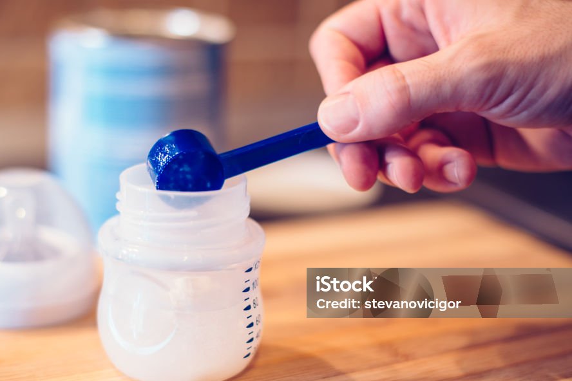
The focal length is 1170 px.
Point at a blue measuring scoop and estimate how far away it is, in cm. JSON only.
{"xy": [214, 168], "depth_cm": 51.9}
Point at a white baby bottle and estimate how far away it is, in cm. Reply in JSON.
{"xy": [181, 282], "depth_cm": 52.0}
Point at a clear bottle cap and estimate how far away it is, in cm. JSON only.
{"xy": [18, 253], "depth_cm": 59.4}
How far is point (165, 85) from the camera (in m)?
0.66
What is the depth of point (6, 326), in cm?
58.5
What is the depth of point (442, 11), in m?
0.59
